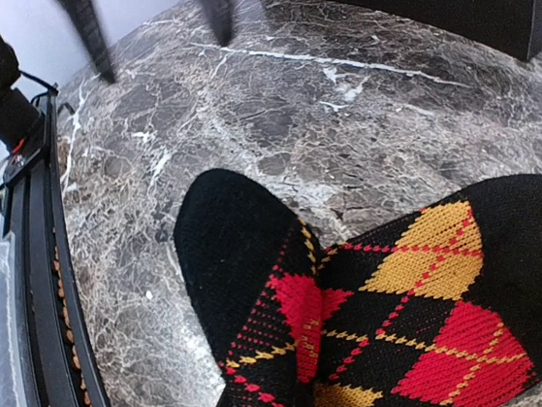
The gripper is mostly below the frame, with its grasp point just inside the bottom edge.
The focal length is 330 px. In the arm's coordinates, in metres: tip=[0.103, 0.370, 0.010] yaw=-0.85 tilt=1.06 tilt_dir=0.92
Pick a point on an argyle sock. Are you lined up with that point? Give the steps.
Argyle sock: at (461, 312)
Going straight down, the gripper lands at: (264, 396)
Gap right in the image ~ 0.065 m
Gap up in the image ~ 0.019 m
Image right, in the arm's axes = (cos(yaw), sin(yaw)) = (cos(-0.85), sin(-0.85)) = (0.660, -0.751)
Image up, in the arm's axes = (-sin(yaw), cos(yaw)) = (0.751, 0.660)
Move = gap right * image right + gap up * image up = 0.065 * (0.660, -0.751) + 0.019 * (0.751, 0.660) = (0.057, -0.036) m
Target = tip + move = (0.103, 0.370) + (0.057, -0.036) = (0.160, 0.334) m
Length of the move = sqrt(0.057**2 + (-0.036)**2) = 0.067 m
Lined up (within 0.02 m)? 0.067 >= 0.02, so no
